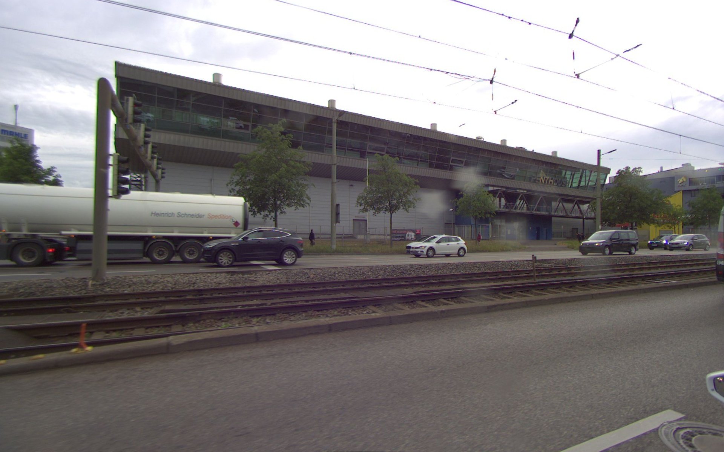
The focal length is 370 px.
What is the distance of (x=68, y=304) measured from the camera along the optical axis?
7.46 meters

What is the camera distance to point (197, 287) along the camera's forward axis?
982cm

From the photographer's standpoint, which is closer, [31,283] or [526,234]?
[31,283]

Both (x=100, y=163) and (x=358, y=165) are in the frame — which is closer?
(x=100, y=163)

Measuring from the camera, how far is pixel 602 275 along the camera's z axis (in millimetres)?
13487

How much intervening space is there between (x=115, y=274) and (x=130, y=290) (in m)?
3.81

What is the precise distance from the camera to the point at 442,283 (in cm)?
1116

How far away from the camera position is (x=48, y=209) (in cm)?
1580

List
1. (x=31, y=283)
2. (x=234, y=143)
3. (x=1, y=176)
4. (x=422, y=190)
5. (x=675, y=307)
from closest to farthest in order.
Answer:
1. (x=675, y=307)
2. (x=31, y=283)
3. (x=1, y=176)
4. (x=234, y=143)
5. (x=422, y=190)

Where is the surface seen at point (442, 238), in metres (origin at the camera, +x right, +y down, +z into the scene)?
(5.25, 0.67, 25.07)

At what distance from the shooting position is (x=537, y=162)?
67904mm

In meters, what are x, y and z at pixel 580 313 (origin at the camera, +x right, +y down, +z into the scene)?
(3.77, 1.43, 6.50)

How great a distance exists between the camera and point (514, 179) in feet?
215

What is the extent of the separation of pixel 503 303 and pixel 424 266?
7.57m

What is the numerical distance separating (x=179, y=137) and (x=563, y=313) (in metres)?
38.8

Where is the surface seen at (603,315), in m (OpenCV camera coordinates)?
(4.14, 1.45, 6.44)

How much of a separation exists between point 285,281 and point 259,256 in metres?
5.56

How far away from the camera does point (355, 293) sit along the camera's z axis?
903cm

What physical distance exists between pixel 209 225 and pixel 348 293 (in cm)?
1193

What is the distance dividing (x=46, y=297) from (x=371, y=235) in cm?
4330

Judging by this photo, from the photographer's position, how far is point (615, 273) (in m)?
13.9

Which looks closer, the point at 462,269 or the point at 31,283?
the point at 31,283

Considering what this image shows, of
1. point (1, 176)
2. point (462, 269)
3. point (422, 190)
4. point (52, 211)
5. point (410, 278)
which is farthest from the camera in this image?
point (422, 190)
